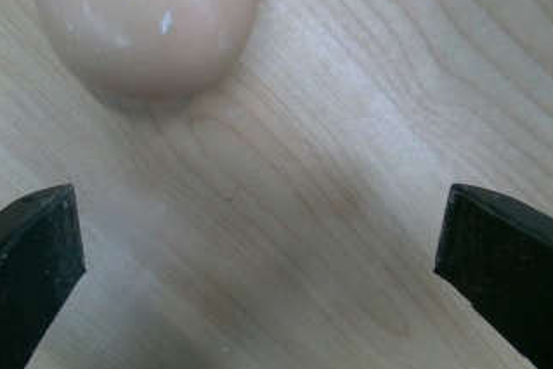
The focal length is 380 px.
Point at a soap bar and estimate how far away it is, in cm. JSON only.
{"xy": [143, 32], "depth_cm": 8.5}
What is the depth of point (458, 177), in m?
0.118
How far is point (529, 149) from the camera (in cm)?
11.6
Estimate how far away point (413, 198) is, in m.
0.119
